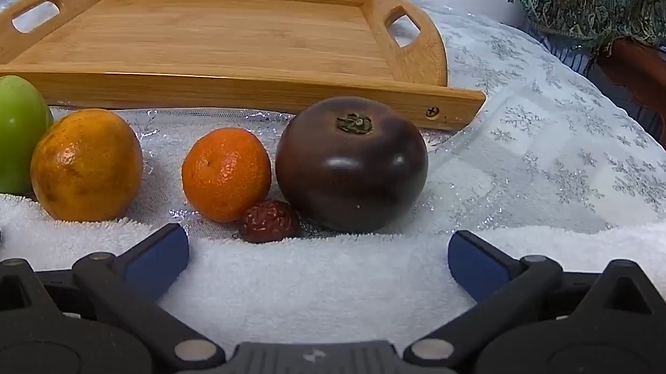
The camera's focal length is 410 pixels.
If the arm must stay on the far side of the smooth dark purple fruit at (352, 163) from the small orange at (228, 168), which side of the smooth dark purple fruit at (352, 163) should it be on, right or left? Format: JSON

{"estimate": "right"}

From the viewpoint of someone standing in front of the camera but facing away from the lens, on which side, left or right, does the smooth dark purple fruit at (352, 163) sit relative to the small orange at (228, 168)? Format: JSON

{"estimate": "right"}

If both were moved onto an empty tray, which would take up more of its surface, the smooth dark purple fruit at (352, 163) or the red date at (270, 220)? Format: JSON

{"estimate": "the smooth dark purple fruit"}

